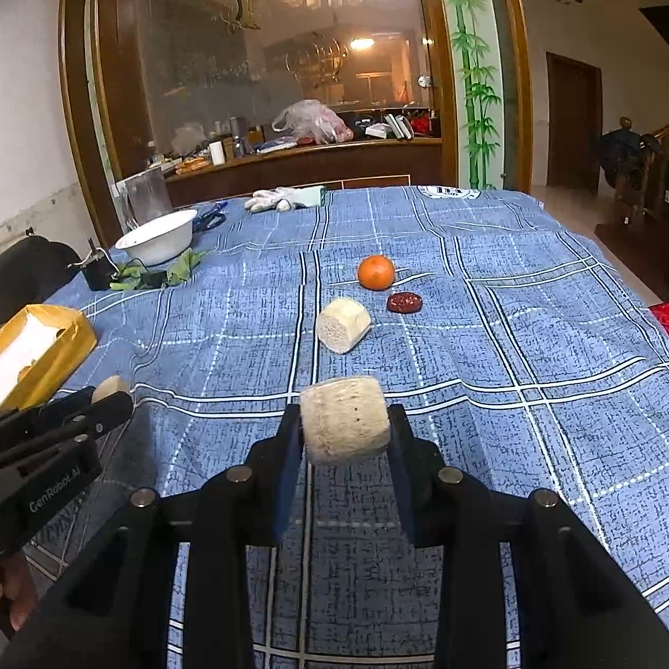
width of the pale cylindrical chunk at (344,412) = 0.029 m
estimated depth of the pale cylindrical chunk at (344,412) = 0.106 m
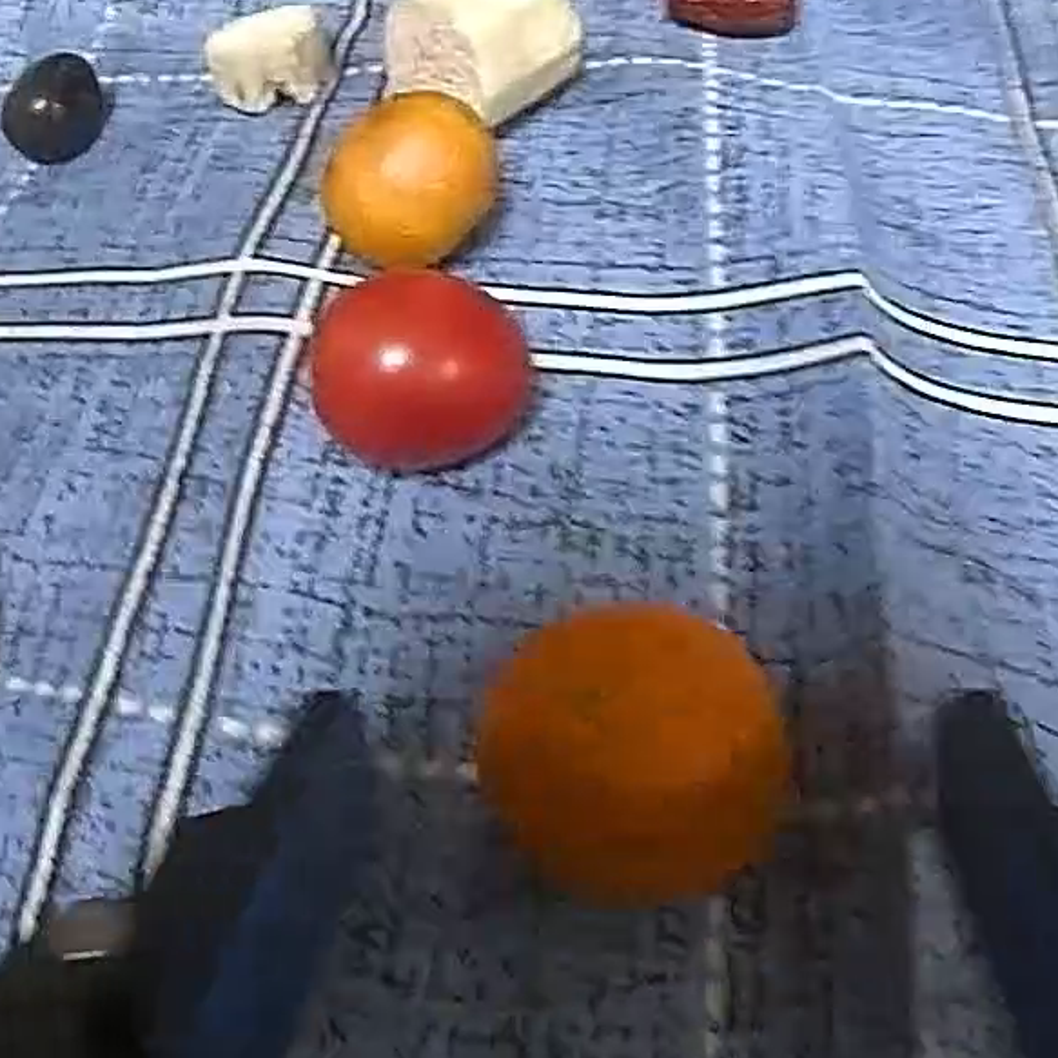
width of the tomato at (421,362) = 0.032 m
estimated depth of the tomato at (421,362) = 0.155 m
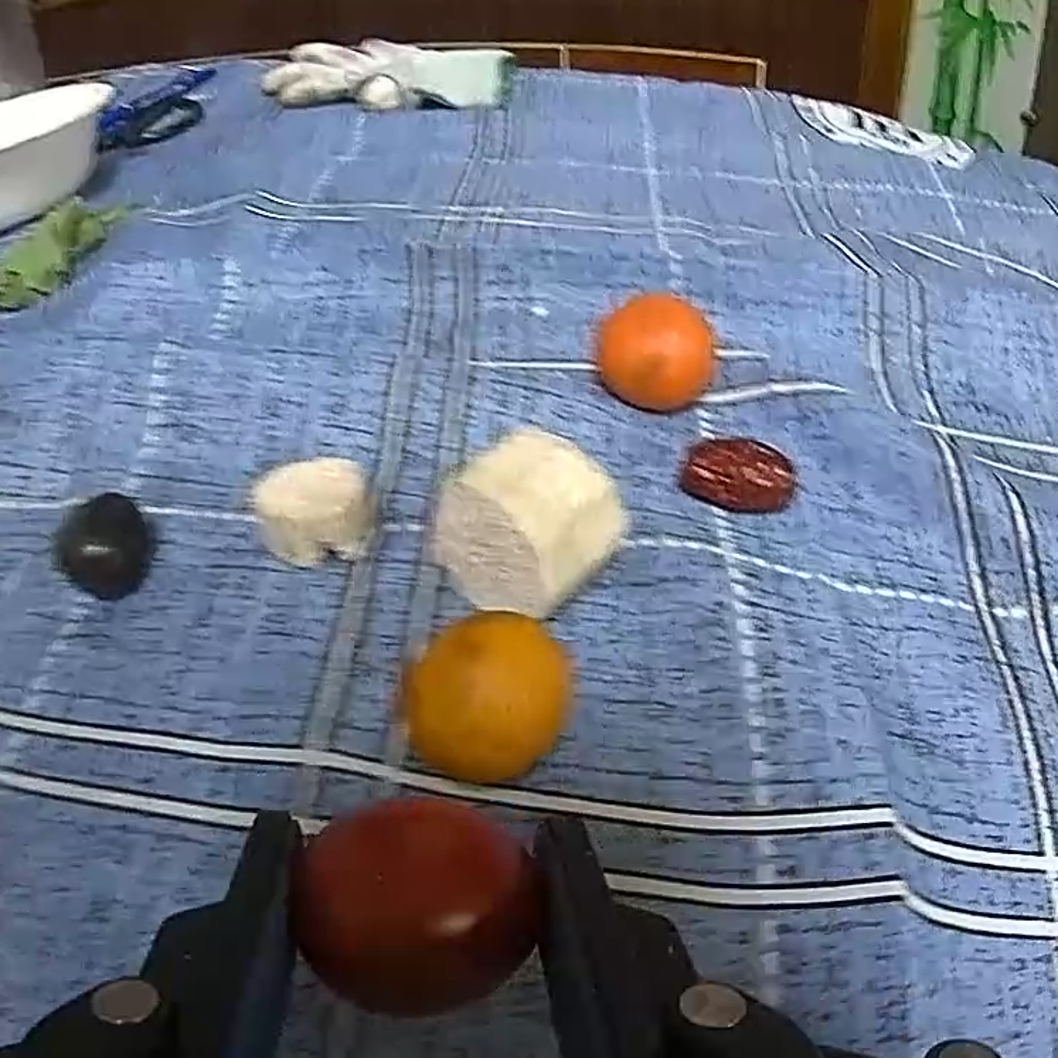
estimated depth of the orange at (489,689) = 0.147 m
